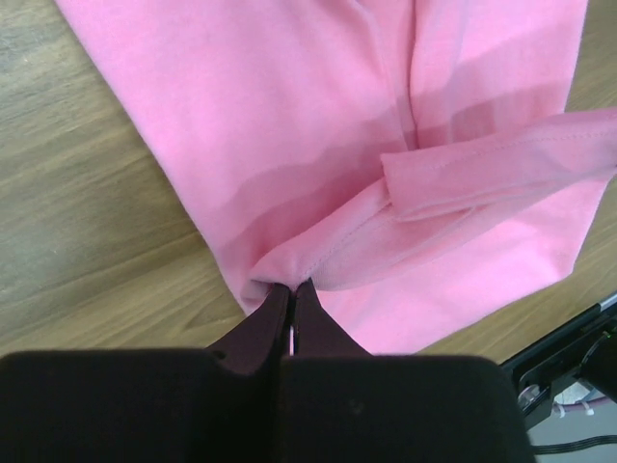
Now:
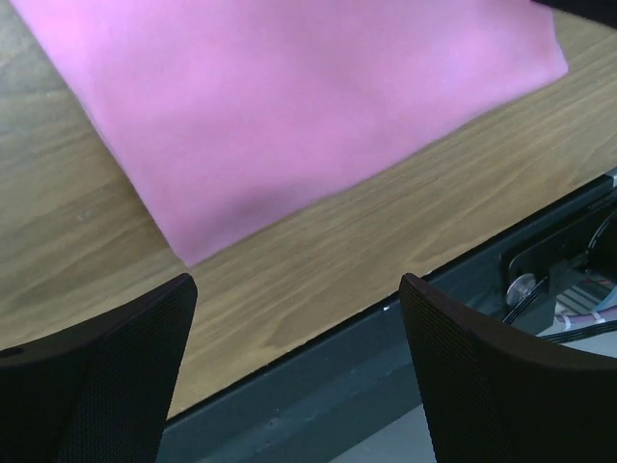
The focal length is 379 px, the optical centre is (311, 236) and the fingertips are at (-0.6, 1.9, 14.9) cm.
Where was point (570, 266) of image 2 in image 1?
[567, 376]
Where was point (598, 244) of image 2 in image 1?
[589, 360]
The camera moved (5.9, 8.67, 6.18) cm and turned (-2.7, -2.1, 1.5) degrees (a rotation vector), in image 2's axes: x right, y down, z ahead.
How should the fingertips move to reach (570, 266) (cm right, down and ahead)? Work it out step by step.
Same point in image 1: (567, 376)
Lens distortion: small
Corrected for the turn = (567, 376) rotated by (2.7, 2.1, -1.5) degrees = (587, 352)
Parallax in y = 352 - 266 = 86 px
Pixels from centre = 352 - 236 = 116 px
Depth = (focal length * move down - pixels from centre * move ahead) / parallax = (379 * 8.67 - 116 * 6.18) / 86 = (3285.93 - 716.88) / 86 = 2569.05 / 86 = 29.9 cm
Right of the camera ~ 20.8 cm
Down from the camera ~ 2.4 cm
From the fingertips = (right, down, depth) - fingertips = (20.8, 2.4, 29.9) - (-0.6, 1.9, 14.9) = (21.4, 0.5, 15.0) cm
Between the fingers? no
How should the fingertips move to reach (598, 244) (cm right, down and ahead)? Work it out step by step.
Same point in image 1: (589, 360)
Lens distortion: small
Corrected for the turn = (589, 360) rotated by (2.7, 2.1, -1.5) degrees = (610, 336)
Parallax in y = 336 - 244 = 92 px
Pixels from centre = 336 - 236 = 100 px
Depth = (focal length * move down - pixels from centre * move ahead) / parallax = (379 * 8.67 - 100 * 6.18) / 92 = (3285.93 - 618) / 92 = 2667.93 / 92 = 29.0 cm
Right of the camera ~ 22.3 cm
Down from the camera ~ 0.6 cm
From the fingertips = (right, down, depth) - fingertips = (22.3, 0.6, 29.0) - (-0.6, 1.9, 14.9) = (22.9, -1.3, 14.1) cm
Between the fingers? no
